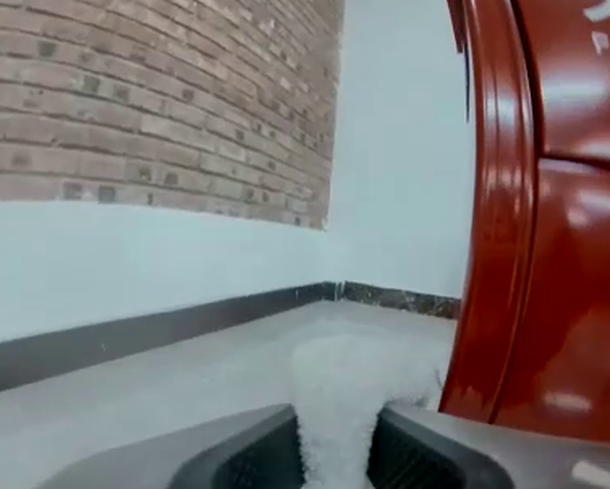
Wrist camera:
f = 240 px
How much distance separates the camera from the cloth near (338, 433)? 2.9 in
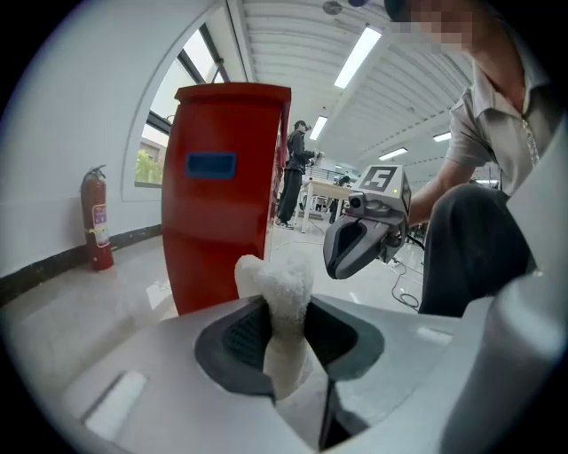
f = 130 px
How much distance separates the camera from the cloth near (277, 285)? 3.4 in
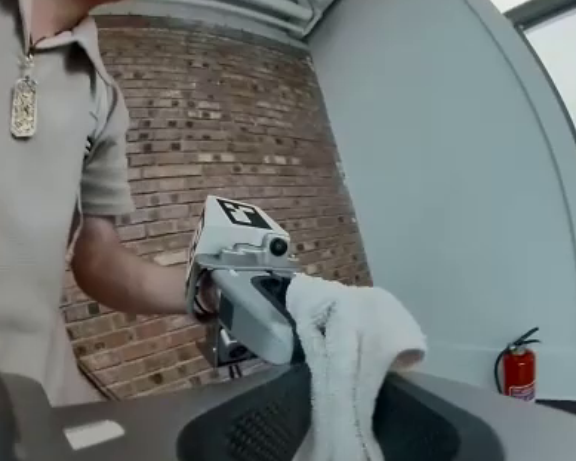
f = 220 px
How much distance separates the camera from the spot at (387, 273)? 46.8 in
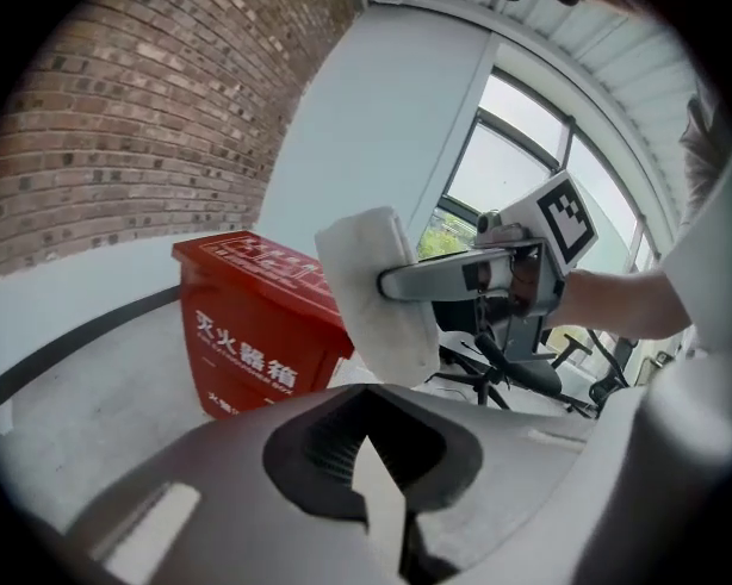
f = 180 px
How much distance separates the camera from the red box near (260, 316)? 8.9 in
